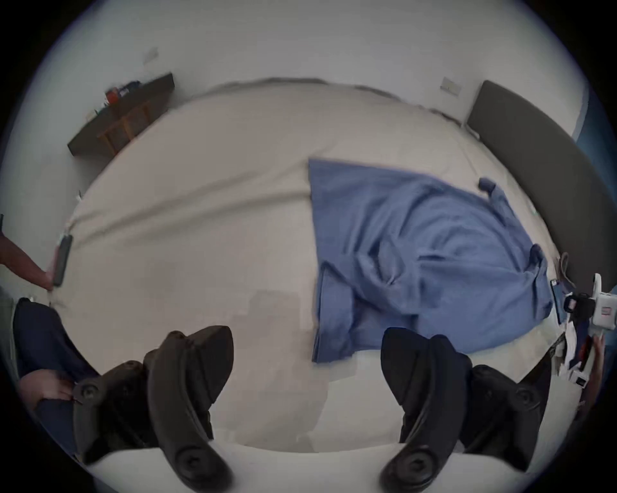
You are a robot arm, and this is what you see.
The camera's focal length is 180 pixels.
Measure how far pixel (382, 117) and pixel (447, 300) are from each other. In inches, please. A rough figure will do. Number only.
26
Measure how far pixel (273, 256) and pixel (162, 180) are from each other. In inches, please. A rough figure will do. Number only.
12
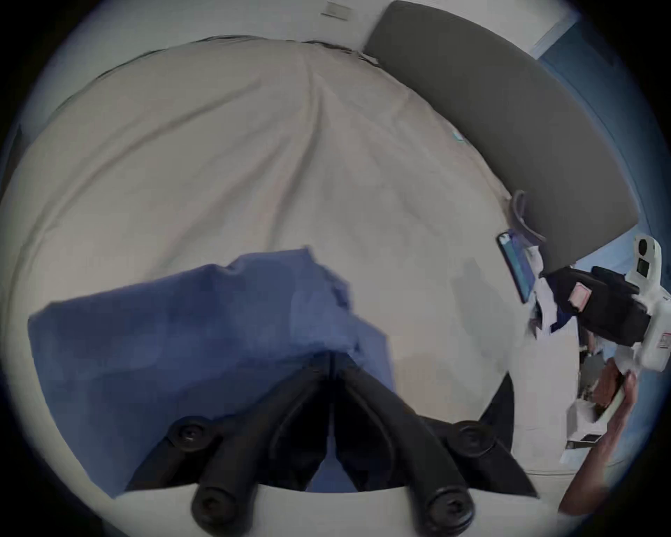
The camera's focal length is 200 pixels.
Measure how far pixel (310, 111) and pixel (394, 237) are from each other. In inches, please. A rough figure will do. Number only.
9
Measure how far pixel (415, 127) and pixel (369, 133) are from each other. In inches, please. A rough figure will do. Number only.
8
